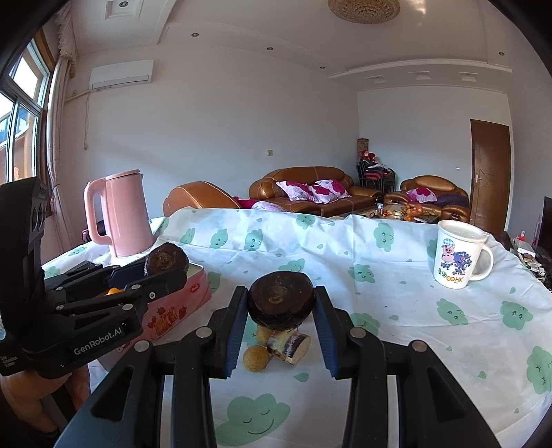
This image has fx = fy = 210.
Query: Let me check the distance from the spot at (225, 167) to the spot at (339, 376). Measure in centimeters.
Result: 284.2 cm.
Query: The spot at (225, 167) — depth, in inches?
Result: 103.6 in.
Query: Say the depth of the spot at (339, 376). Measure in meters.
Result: 0.061 m.
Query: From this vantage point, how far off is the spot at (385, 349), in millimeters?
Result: 65 mm.
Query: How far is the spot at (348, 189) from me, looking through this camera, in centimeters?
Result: 348.9 cm.
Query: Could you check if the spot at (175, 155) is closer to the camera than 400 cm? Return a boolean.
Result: True
